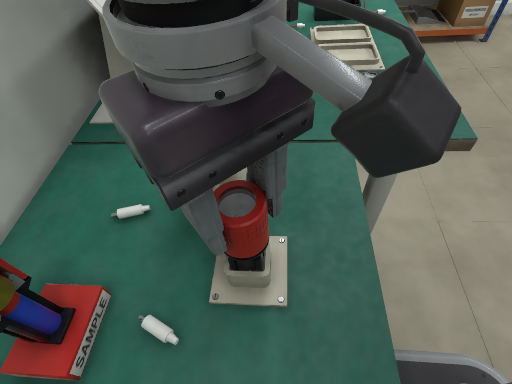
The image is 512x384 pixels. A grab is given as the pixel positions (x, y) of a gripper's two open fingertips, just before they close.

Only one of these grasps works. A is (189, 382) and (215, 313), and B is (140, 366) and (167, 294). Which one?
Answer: B

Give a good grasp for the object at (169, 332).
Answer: [[146, 348], [171, 313]]

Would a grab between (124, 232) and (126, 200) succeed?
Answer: Yes

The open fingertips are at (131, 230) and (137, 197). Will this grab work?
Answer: Yes

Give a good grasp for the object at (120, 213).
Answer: [[132, 203], [132, 224]]

